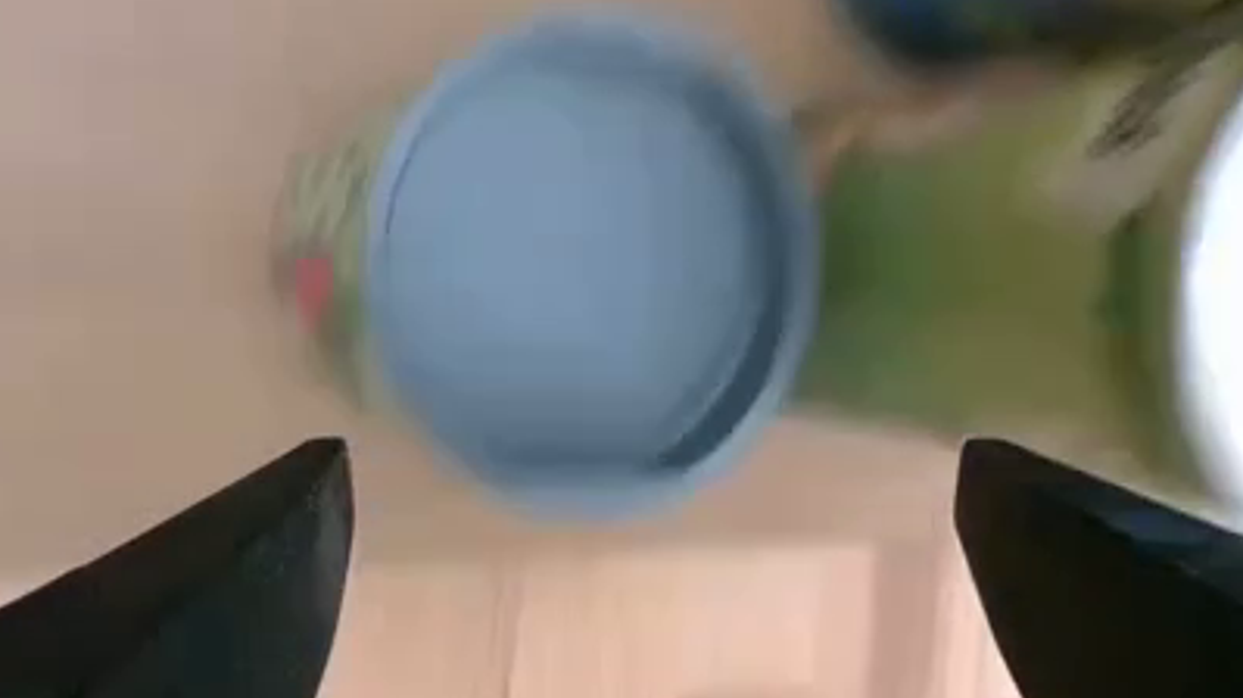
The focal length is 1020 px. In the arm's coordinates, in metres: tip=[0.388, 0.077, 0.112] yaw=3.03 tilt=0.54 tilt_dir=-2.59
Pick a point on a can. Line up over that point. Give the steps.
Can: pixel (543, 244)
Spot straight below the gripper: (575, 440)
Error right in the picture ≈ -0.005 m
Error up in the picture ≈ 0.026 m
Picture right, in the arm's axes = (cos(yaw), sin(yaw)) = (cos(3.03), sin(3.03)) = (-0.994, 0.111)
Picture up, in the arm's axes = (-sin(yaw), cos(yaw)) = (-0.111, -0.994)
Move = error right × picture right + error up × picture up = -0.005 × (-0.994, 0.111) + 0.026 × (-0.111, -0.994) = (0.002, -0.026) m
Target = tip + move = (0.388, 0.077) + (0.002, -0.026) = (0.390, 0.051) m
Distance to move = √(0.002² + (-0.026)²) = 0.026 m
Already lined up (within 0.02 m)? 0.026 ≥ 0.02, so no
